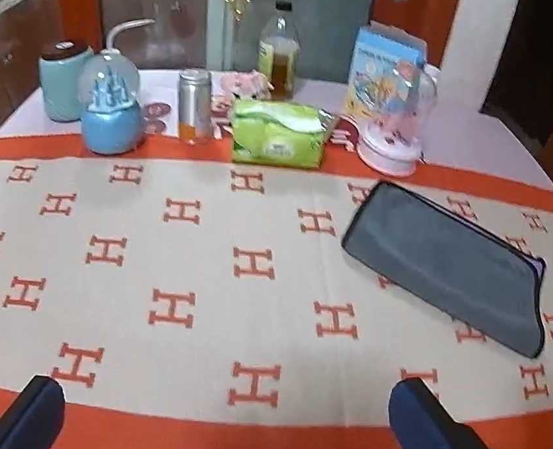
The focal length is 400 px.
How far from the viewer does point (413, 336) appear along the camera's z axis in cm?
42.1

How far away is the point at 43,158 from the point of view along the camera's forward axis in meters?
0.559

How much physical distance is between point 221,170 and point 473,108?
2.487 feet

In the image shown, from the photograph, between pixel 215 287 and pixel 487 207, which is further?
pixel 487 207

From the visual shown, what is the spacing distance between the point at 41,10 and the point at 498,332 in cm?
110.0

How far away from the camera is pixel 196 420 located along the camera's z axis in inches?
12.59

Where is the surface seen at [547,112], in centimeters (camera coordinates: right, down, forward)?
(211.6, -91.2, 249.6)

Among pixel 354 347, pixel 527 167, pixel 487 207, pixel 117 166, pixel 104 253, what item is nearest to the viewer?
pixel 354 347

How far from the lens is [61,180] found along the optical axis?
524 millimetres

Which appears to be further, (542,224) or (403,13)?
(403,13)

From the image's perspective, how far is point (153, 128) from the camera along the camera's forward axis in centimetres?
65.0

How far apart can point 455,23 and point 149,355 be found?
927 mm

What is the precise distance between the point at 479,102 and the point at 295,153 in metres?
0.674

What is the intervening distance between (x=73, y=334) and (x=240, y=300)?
0.181 meters

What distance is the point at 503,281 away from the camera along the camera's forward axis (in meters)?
0.490

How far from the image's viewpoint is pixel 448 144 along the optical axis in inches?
30.08

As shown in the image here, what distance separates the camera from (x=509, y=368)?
0.405 meters

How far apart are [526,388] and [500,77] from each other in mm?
3484

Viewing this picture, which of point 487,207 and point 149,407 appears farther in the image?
point 487,207

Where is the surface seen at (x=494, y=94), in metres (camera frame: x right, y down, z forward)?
(2.009, -1.215, 3.130)

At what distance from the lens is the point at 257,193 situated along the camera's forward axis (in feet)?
1.823

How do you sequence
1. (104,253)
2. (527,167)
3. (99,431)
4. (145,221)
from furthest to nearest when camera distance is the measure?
(527,167) > (145,221) > (104,253) > (99,431)

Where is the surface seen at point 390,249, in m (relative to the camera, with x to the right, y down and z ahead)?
(0.142, 0.029, 0.483)
